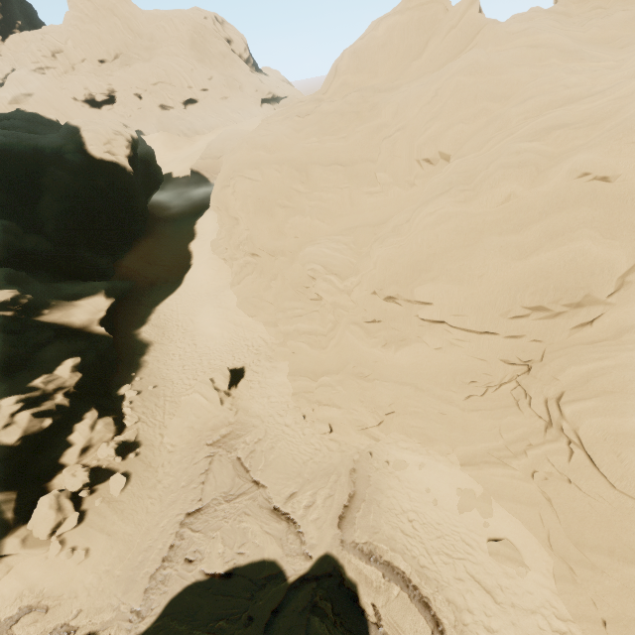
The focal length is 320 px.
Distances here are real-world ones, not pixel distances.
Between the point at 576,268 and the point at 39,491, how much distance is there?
22.1 meters

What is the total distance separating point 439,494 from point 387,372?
5299 millimetres

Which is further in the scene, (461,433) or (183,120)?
(183,120)

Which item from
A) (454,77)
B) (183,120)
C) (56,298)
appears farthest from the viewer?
(183,120)

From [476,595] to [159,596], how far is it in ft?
37.1

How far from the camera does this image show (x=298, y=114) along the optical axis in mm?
21828

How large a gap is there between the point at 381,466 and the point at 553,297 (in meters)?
9.62

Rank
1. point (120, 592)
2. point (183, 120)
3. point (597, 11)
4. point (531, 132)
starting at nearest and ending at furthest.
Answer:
point (531, 132), point (120, 592), point (597, 11), point (183, 120)

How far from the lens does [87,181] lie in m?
30.4

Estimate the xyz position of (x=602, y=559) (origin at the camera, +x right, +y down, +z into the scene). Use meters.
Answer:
(7.27, 6.16, 8.09)

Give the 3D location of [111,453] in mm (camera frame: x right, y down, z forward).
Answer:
(-10076, 6677, 15539)

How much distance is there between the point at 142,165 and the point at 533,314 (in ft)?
140

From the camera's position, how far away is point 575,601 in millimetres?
9523

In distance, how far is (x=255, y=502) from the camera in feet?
45.5

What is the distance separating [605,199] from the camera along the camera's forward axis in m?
8.53

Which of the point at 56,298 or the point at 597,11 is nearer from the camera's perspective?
the point at 597,11

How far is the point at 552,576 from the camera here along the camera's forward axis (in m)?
10.3

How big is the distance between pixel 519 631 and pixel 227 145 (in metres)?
51.2

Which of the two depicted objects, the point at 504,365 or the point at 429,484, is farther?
the point at 429,484

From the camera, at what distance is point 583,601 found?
936 centimetres

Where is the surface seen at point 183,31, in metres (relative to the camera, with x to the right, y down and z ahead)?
(-25.96, -55.28, 61.31)

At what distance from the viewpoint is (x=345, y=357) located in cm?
1591

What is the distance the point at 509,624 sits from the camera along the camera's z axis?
9.86 metres
